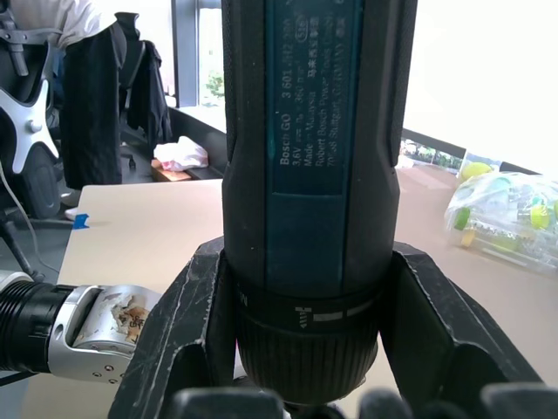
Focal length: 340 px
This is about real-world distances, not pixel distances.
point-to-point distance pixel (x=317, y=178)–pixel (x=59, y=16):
144.6 centimetres.
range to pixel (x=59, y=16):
113.4 centimetres.
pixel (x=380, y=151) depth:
6.2 centimetres.
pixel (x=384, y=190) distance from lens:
6.5 centimetres.
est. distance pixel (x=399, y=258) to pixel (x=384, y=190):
2.0 centimetres.
